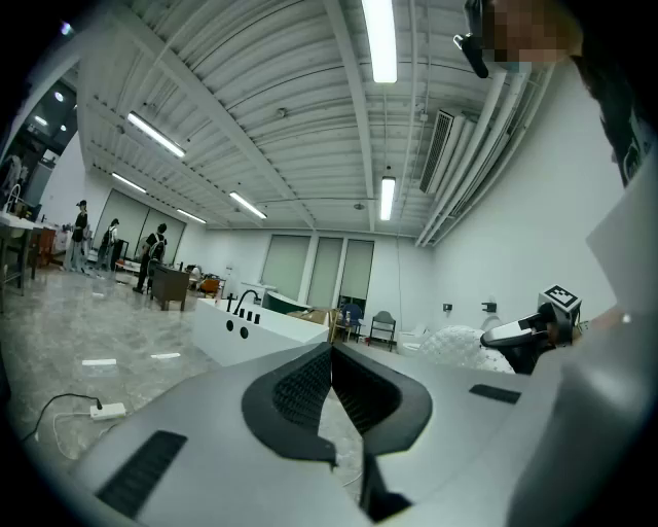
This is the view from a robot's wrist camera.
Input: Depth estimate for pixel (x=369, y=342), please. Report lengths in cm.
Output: Pixel (x=369, y=342) sits about 321.9 centimetres away.
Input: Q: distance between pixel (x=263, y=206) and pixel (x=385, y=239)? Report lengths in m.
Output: I get 3.471 metres.
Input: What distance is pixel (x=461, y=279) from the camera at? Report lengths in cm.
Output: Approximately 206.8 centimetres.
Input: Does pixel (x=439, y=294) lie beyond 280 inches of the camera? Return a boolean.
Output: false
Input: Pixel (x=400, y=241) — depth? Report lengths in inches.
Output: Maybe 153.1 inches.
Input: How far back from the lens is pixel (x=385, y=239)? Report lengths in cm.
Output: About 403.8 centimetres.
